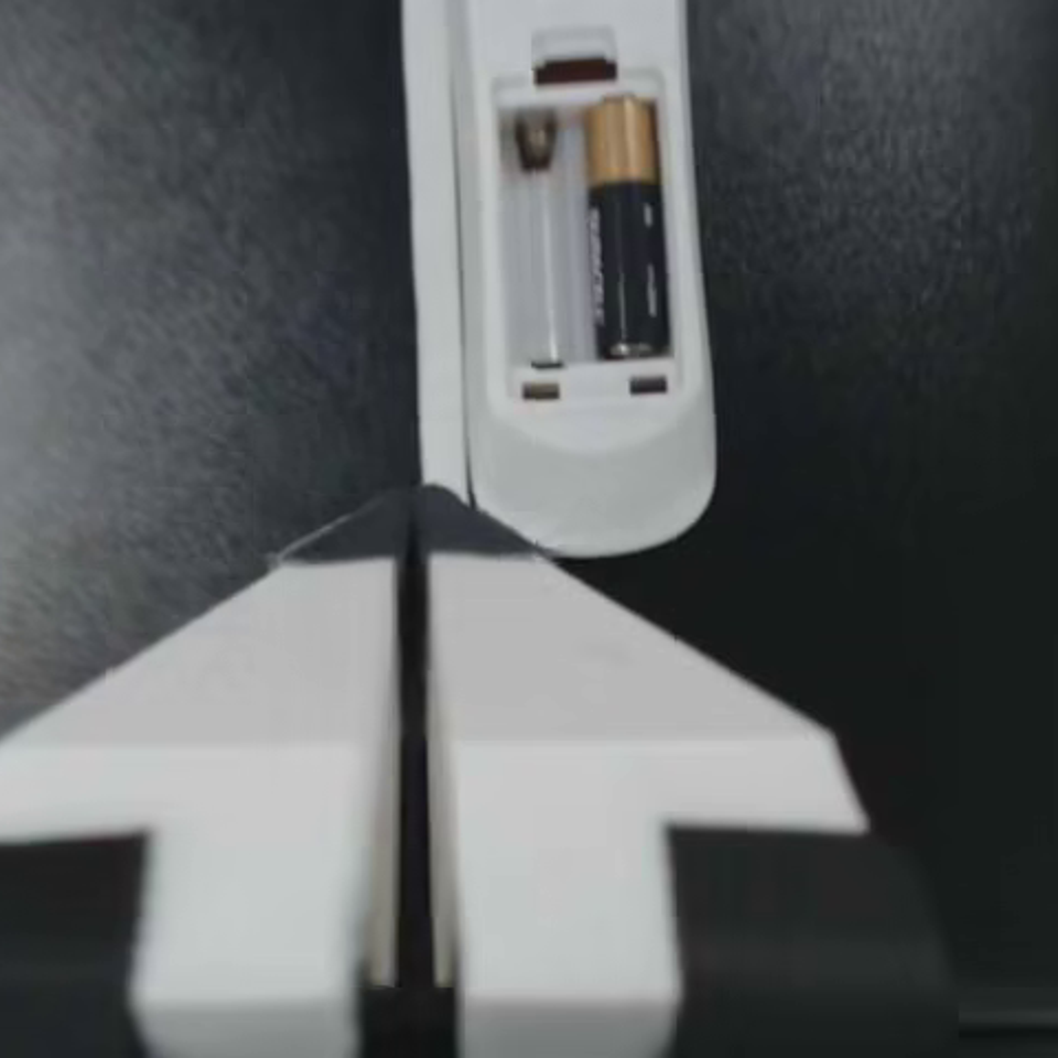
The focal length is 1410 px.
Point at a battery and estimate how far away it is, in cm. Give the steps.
Position in the image: (622, 126)
Edge pixels: (620, 98), (633, 355)
Size in the image = √((633 − 620)² + (355 − 98)²) = 257 px
Physical size ≈ 4.9 cm
Distance from the camera = focal length × physical size ÷ size in the image = 1410 × 4.9 ÷ 257 = 26.9 cm
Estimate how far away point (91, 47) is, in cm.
29.3
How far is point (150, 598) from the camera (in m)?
0.282
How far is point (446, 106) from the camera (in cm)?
28.5
